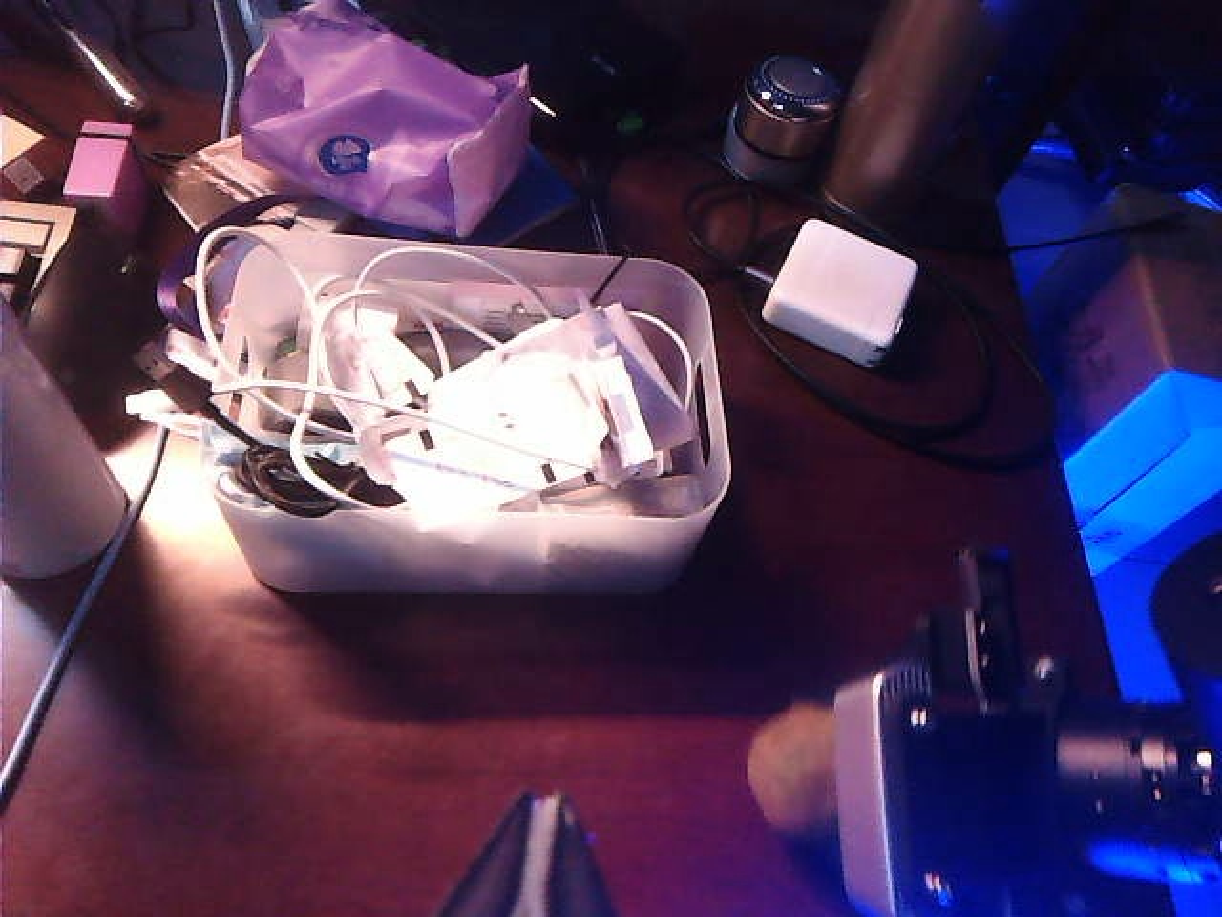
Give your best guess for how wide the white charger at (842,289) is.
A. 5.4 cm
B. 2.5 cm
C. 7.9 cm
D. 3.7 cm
C
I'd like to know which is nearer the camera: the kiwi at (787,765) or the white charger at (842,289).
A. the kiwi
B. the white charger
A
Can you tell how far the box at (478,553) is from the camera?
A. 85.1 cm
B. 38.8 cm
B
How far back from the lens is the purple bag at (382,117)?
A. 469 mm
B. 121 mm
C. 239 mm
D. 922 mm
A
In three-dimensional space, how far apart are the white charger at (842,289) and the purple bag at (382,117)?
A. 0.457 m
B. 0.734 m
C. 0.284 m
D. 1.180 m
C
